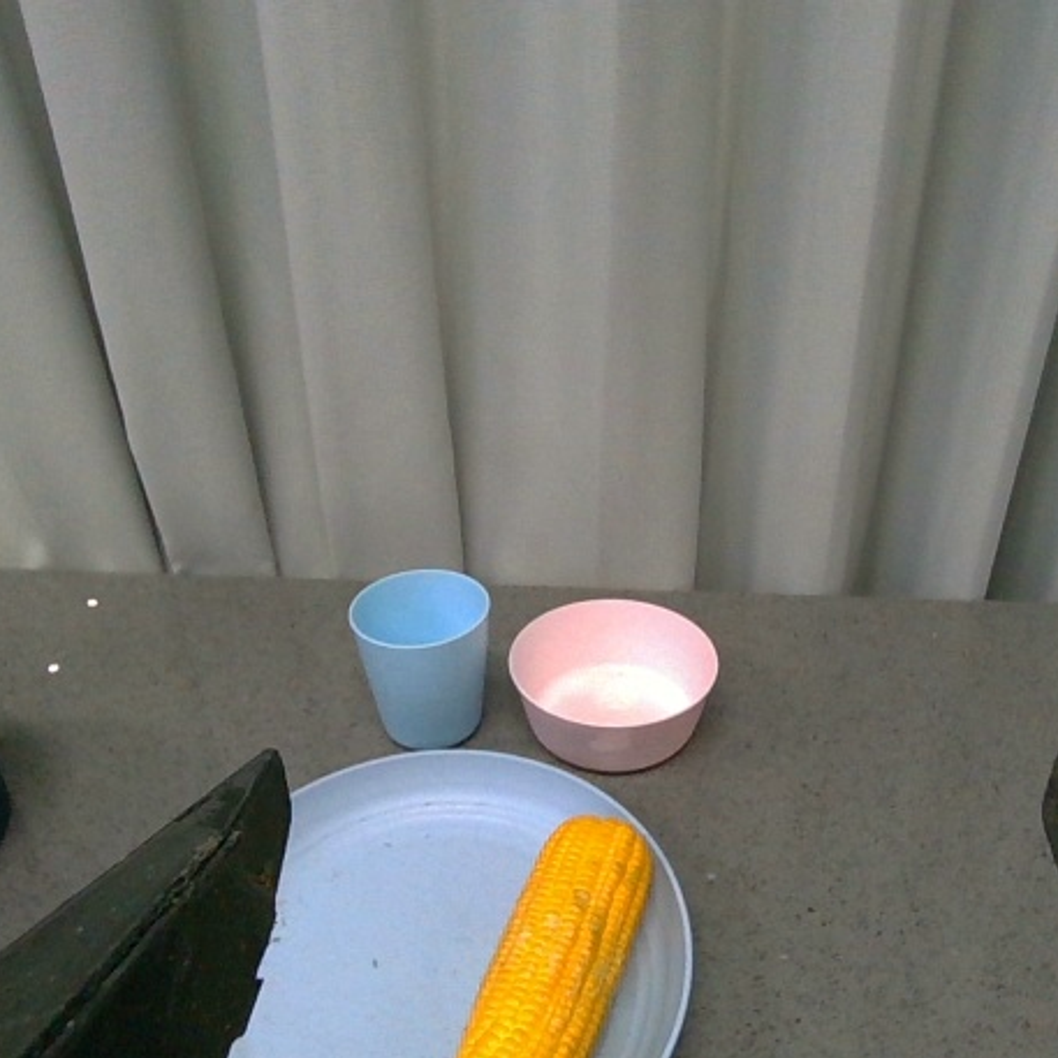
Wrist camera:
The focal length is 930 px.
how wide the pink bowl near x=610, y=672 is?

Approximately 11.4 centimetres.

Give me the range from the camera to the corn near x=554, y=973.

Approximately 34.9 centimetres.

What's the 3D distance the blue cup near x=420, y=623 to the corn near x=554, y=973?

Approximately 24.9 centimetres.

